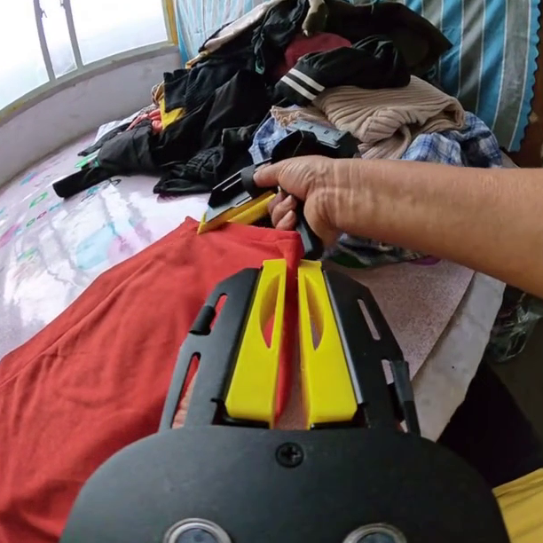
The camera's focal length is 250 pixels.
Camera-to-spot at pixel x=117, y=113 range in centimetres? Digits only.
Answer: 176.2
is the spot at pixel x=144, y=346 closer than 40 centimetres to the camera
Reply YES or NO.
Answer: YES.
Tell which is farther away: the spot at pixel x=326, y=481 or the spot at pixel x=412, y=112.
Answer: spot at pixel x=412, y=112
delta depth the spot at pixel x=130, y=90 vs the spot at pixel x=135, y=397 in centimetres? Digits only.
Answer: 147.2
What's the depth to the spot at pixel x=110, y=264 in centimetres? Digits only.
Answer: 45.3
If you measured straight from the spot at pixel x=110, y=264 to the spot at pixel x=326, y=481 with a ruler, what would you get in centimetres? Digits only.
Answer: 53.9
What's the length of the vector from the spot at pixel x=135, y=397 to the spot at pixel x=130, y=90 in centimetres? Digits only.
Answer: 258.8
